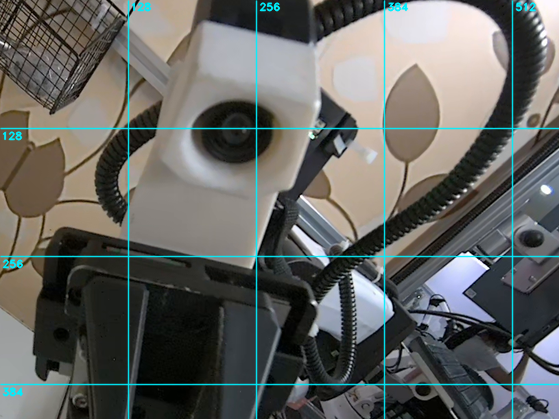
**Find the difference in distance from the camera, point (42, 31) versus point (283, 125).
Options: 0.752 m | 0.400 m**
0.400 m

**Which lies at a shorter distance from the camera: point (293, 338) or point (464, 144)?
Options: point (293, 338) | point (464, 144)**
point (293, 338)

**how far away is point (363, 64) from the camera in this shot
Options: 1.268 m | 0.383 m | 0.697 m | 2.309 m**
0.697 m

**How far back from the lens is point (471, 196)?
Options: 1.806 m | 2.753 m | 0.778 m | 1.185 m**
0.778 m

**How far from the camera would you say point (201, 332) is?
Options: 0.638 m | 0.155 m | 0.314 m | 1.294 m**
0.155 m

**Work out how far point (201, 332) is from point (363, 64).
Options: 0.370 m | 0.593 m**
0.593 m

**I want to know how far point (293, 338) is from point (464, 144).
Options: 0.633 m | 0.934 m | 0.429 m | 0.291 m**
0.633 m

